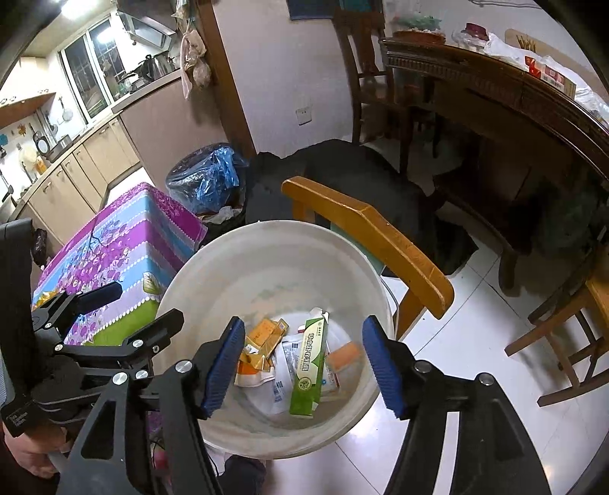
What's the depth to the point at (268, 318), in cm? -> Roughly 40.9 centimetres.
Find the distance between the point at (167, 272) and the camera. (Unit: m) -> Roughly 0.373 metres.
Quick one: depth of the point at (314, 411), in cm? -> Roughly 28.8 centimetres.
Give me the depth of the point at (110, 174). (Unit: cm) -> Roughly 195.4 centimetres.
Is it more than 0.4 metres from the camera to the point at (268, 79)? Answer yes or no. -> Yes.
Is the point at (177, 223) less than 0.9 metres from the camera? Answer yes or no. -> Yes.
